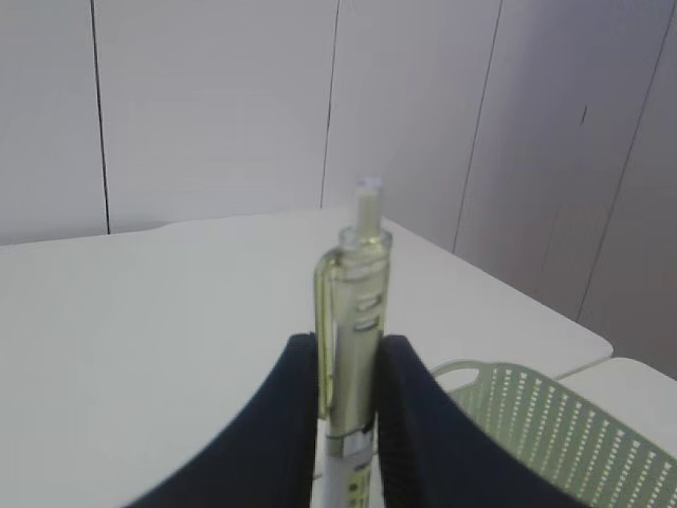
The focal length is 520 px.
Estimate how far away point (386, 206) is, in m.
1.126
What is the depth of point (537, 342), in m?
0.644
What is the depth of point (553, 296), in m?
1.600
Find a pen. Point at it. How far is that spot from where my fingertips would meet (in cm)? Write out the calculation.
Where the fingertips would meet: at (348, 373), depth: about 12.0 cm
Pen: at (355, 319), depth: about 10.6 cm
Forward = object depth - fingertip depth = 10.6 - 12.0 = -1.4 cm
Right of the fingertips: about 0.1 cm
Down from the fingertips: about -1.5 cm
Distance = sqrt(forward^2 + right^2 + down^2) = sqrt((-1.4)^2 + 0.1^2 + (-1.5)^2) = 2.1 cm
